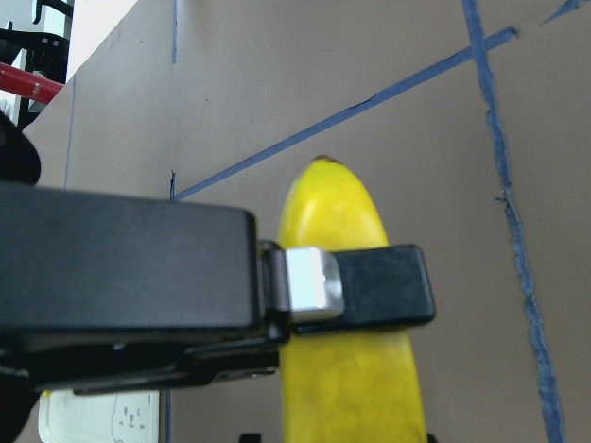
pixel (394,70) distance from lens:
34.9 cm
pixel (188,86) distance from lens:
58.0 cm
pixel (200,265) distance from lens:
8.1 cm
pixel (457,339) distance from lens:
28.1 cm
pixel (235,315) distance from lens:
8.1 cm
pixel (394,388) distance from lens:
11.1 cm
